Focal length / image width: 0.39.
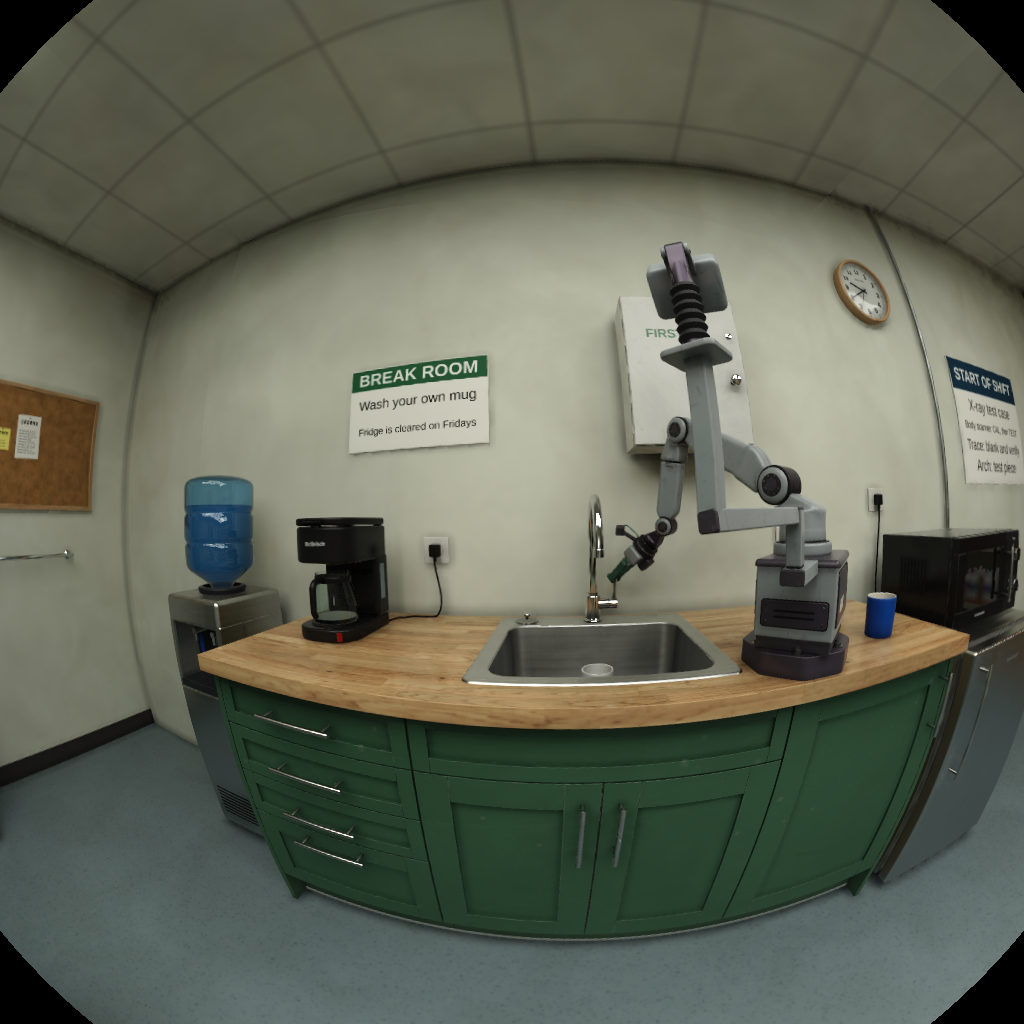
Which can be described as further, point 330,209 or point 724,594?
point 330,209

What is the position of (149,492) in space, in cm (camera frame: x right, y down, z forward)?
(-190.9, -10.3, 148.5)

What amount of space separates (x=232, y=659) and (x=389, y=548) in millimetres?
648

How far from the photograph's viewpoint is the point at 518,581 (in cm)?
120.8

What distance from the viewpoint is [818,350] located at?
1.07 m

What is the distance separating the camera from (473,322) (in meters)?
1.24

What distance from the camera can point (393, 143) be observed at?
1.05 meters

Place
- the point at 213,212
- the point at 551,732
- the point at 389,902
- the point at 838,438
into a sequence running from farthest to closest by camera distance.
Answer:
the point at 213,212 > the point at 838,438 > the point at 389,902 > the point at 551,732

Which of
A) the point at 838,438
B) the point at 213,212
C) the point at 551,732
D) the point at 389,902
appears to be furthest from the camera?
the point at 213,212

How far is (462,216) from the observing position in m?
1.26

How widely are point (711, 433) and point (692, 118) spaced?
1.59m

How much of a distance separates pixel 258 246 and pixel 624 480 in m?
2.07

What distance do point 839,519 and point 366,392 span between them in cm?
171.4

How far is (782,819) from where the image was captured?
0.54m

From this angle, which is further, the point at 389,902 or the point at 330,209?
the point at 330,209

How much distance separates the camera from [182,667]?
99.5 cm

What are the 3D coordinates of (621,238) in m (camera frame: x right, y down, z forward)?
(0.398, -0.994, 1.176)

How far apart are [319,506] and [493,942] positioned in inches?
60.75

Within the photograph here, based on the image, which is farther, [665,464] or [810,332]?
[810,332]

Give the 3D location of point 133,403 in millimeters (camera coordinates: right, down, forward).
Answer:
(-2245, -644, 1542)

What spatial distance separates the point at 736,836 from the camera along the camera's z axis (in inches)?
21.64

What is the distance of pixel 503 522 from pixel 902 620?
121.9 cm

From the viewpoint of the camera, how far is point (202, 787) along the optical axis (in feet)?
3.68
